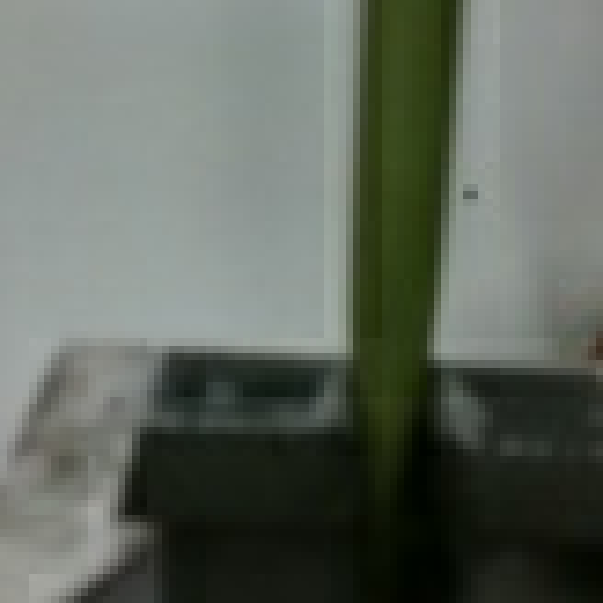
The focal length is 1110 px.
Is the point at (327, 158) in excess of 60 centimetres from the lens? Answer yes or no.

No.

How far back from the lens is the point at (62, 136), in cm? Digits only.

29.7

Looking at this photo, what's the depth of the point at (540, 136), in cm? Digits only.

29.5

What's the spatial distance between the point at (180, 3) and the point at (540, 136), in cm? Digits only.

10.0

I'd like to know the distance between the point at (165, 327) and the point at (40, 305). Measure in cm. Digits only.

3.5

